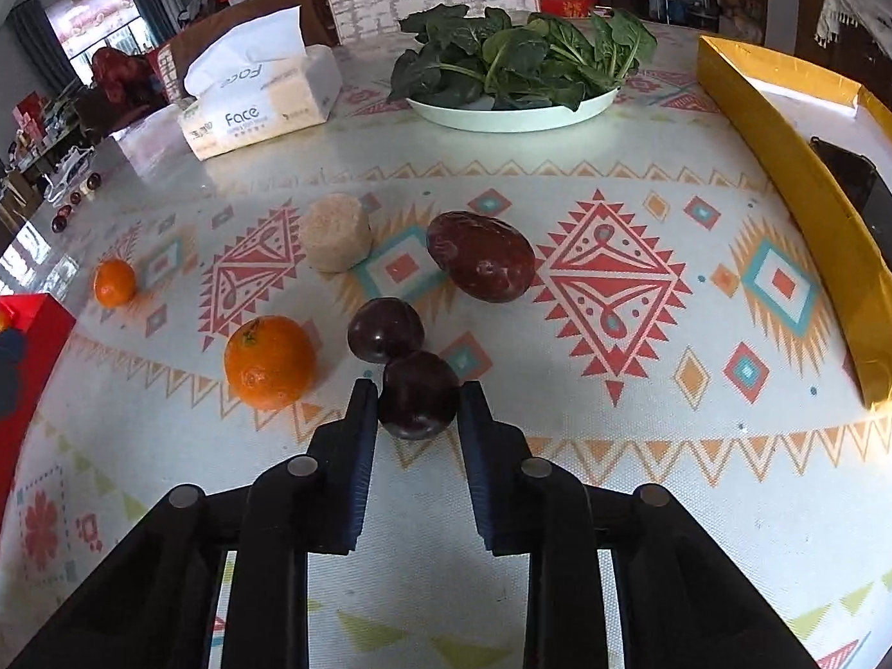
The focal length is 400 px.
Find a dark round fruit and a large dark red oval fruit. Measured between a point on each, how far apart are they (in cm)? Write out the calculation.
Dark round fruit: pixel (385, 331), depth ~ 13.2 cm
Large dark red oval fruit: pixel (481, 252), depth ~ 14.0 cm
Offset across the image ~ 4.3 cm
Depth offset = 14.0 - 13.2 = 0.8 cm
Distance = sqrt(offset across the image**2 + depth offset**2) = sqrt(4.3**2 + 0.8**2) = 4.4 cm
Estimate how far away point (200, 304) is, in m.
0.202
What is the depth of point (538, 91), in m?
0.200
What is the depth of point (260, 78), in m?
0.282
